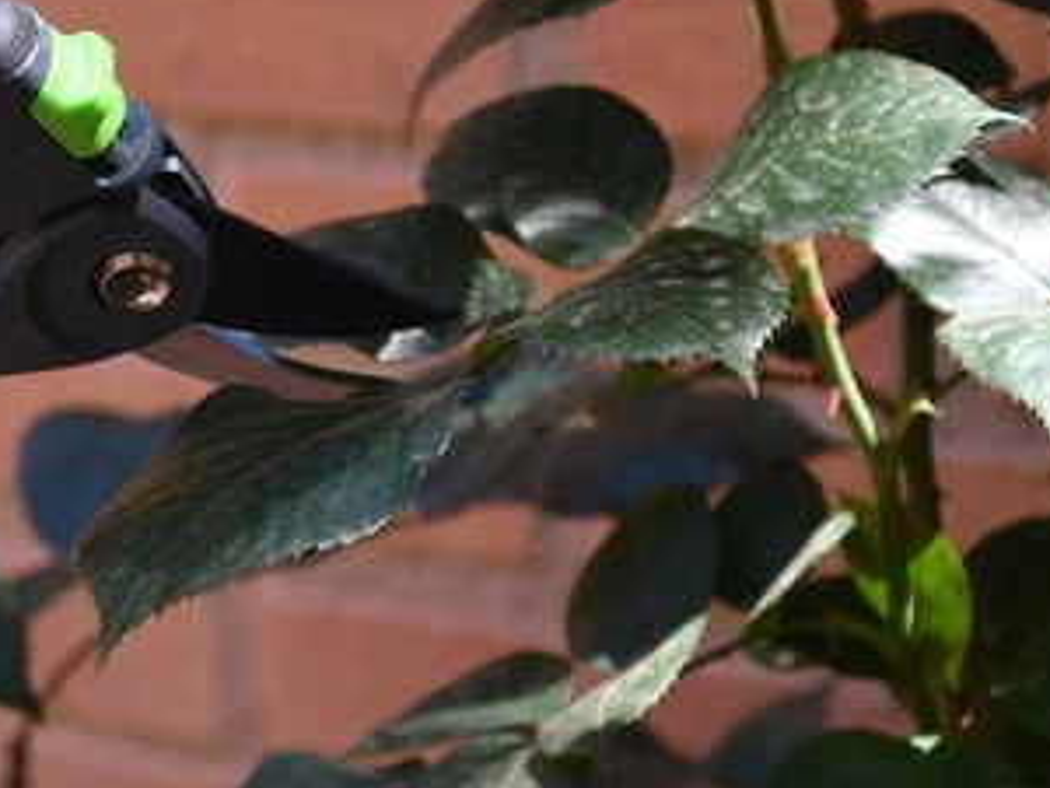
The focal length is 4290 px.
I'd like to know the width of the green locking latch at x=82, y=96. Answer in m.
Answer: Approx. 0.014 metres
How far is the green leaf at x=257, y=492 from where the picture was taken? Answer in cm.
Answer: Approx. 64.8 centimetres
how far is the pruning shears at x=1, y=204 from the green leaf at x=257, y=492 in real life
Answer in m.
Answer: Approx. 0.086 metres
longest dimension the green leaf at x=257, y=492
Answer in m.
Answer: Approx. 0.063 metres
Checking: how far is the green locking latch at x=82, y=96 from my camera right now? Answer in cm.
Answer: Approx. 69.0 centimetres
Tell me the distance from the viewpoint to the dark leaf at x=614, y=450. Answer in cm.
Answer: Approx. 83.0 centimetres
